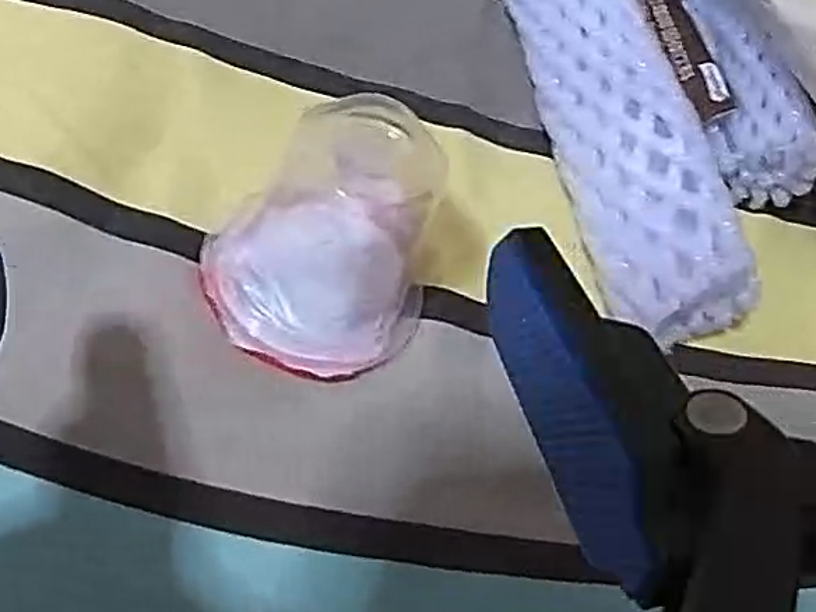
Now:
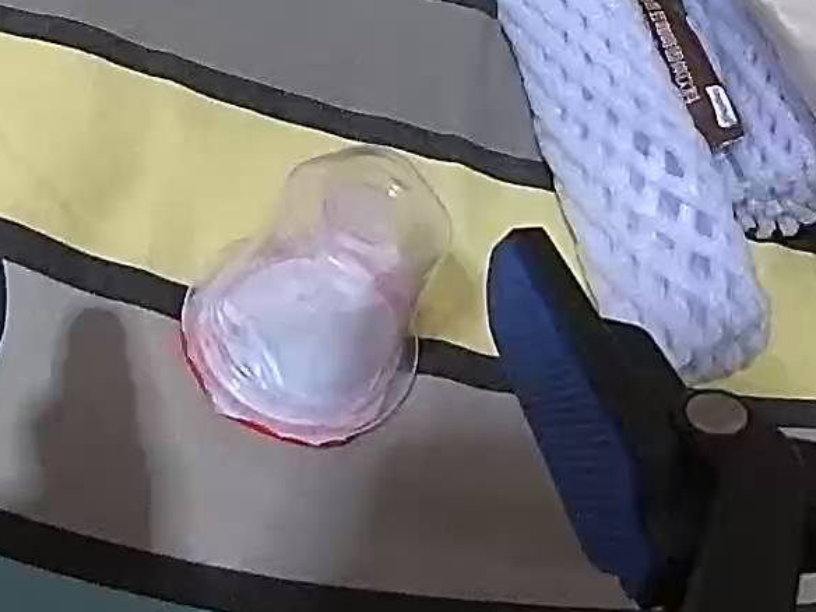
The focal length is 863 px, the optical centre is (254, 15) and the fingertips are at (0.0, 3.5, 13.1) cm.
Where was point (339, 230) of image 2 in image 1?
[346, 172]
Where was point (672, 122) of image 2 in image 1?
[661, 89]
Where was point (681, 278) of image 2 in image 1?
[668, 231]
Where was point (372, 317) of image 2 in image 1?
[376, 255]
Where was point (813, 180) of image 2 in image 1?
[803, 151]
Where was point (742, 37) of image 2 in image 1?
[736, 19]
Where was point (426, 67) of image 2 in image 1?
[432, 41]
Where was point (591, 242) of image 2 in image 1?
[585, 201]
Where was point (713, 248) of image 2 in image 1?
[699, 203]
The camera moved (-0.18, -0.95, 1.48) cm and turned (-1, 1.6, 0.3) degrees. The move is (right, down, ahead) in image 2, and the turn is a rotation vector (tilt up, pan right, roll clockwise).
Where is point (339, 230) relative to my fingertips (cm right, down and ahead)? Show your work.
In image 1: (346, 172)
Lens distortion: small
With the camera's turn undone = (346, 172) rotated by (1, -1.6, -0.3) degrees = (322, 156)
Parallax in y = 156 - 230 = -74 px
Pixels from centre = 156 - 15 = 141 px
Depth = (focal length * move down - pixels from centre * move ahead) / parallax = (863 * (-0.95) - 141 * 1.48) / (-74) = (-819.85 - 208.68) / (-74) = -1028.53 / (-74) = 13.9 cm
Right of the camera = (x - centre x) * depth / focal length = (339 - 254) * 13.9 / 863 = 1.4 cm
Down from the camera = (y - centre y) * depth / focal length = (230 - 15) * 13.9 / 863 = 3.5 cm
Offset = (right, down, depth) - fingertips = (1.4, 3.5, 13.9) - (0.0, 3.5, 13.1) = (1.4, 0.0, 0.8) cm
Would the fingertips close on that exact spot? maybe
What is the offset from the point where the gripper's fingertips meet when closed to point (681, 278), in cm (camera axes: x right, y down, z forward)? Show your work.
In image 1: (668, 231)
Lens distortion: too large to triangulate
Depth ≈ 14.5 cm
Right of the camera ≈ 8.2 cm
Down from the camera ≈ 5.0 cm
Offset = (right, down, depth) - fingertips = (8.2, 5.0, 14.5) - (0.0, 3.5, 13.1) = (8.2, 1.5, 1.4) cm
Would the fingertips close on that exact spot? no
